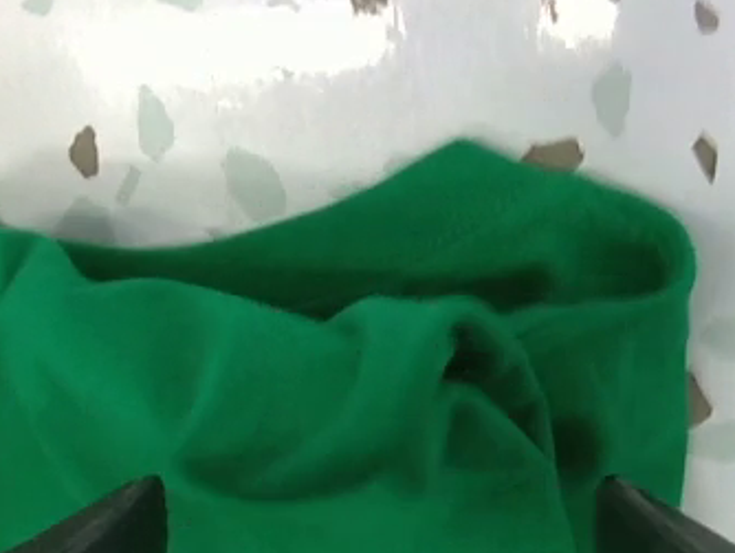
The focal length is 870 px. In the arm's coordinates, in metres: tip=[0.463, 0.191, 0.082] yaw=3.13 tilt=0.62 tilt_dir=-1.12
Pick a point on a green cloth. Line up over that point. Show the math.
Green cloth: at (379, 393)
Going straight down, the gripper lands at: (420, 444)
Error right in the image ≈ -0.007 m
Error up in the image ≈ 0.011 m
Image right, in the arm's axes = (cos(yaw), sin(yaw)) = (cos(3.13), sin(3.13)) = (-1.000, 0.012)
Image up, in the arm's axes = (-sin(yaw), cos(yaw)) = (-0.012, -1.000)
Move = error right × image right + error up × image up = -0.007 × (-1.000, 0.012) + 0.011 × (-0.012, -1.000) = (0.007, -0.011) m
New position = tip + move = (0.463, 0.191) + (0.007, -0.011) = (0.470, 0.180) m
Length of the move = √(0.007² + (-0.011)²) = 0.013 m
Lined up before moving (within 0.02 m)? 0.013 < 0.02, so yes
